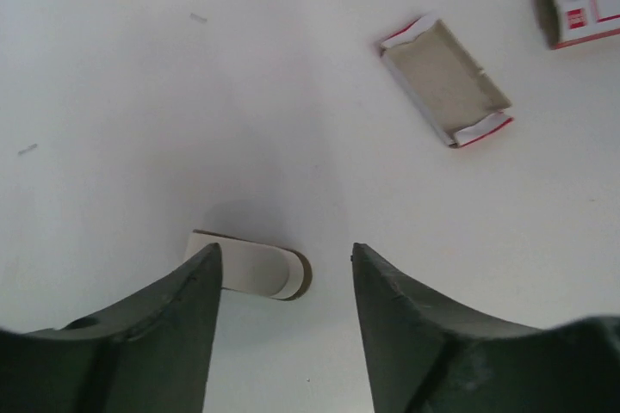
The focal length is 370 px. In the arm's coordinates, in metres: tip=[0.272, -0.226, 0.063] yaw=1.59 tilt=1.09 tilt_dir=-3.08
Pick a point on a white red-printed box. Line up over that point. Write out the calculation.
White red-printed box: at (577, 21)
Spot straight below the gripper: (293, 259)
Gap right in the picture ≈ 0.156 m
Gap up in the picture ≈ 0.128 m
Picture right, in the arm's axes = (cos(yaw), sin(yaw)) = (cos(1.59), sin(1.59)) = (-0.019, 1.000)
Picture up, in the arm's axes = (-sin(yaw), cos(yaw)) = (-1.000, -0.019)
Move = gap right * picture right + gap up * picture up = 0.156 * (-0.019, 1.000) + 0.128 * (-1.000, -0.019) = (-0.131, 0.154) m
New position = tip + move = (0.272, -0.226) + (-0.131, 0.154) = (0.141, -0.072) m
Distance to move = sqrt((-0.131)^2 + 0.154^2) = 0.202 m
Lined up before moving (within 0.02 m)? 0.202 >= 0.02, so no
